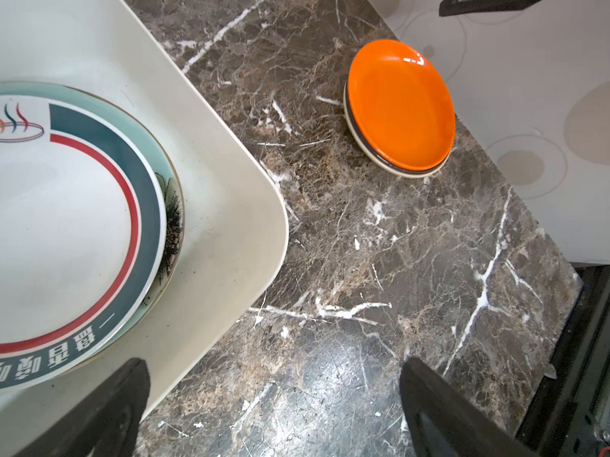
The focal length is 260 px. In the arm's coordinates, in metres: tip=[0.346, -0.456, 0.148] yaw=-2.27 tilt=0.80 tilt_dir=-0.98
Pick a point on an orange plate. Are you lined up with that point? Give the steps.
Orange plate: at (402, 110)
Spot straight below the gripper: (228, 339)
Gap right in the image ≈ 0.192 m
Gap up in the image ≈ 0.232 m
Image right, in the arm's axes = (cos(yaw), sin(yaw)) = (cos(-2.27), sin(-2.27)) = (-0.644, -0.765)
Image up, in the arm's axes = (-sin(yaw), cos(yaw)) = (0.765, -0.644)
Move = gap right · image right + gap up · image up = 0.192 · (-0.644, -0.765) + 0.232 · (0.765, -0.644) = (0.054, -0.296) m
Target = tip + move = (0.346, -0.456) + (0.054, -0.296) = (0.400, -0.752) m
Distance to move = √(0.054² + (-0.296)²) = 0.301 m
Lined up (within 0.02 m)? 0.301 ≥ 0.02, so no
